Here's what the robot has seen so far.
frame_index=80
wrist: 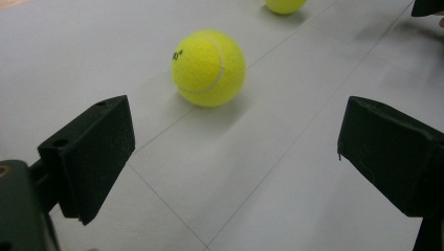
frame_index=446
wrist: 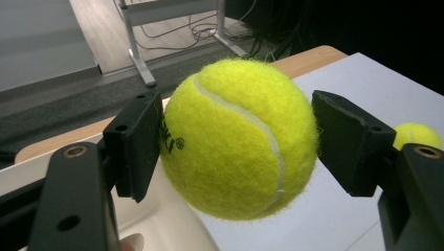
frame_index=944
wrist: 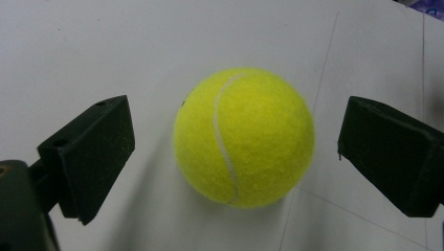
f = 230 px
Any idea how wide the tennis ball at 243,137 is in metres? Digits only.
0.06

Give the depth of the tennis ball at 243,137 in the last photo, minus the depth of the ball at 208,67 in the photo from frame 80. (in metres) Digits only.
-0.09

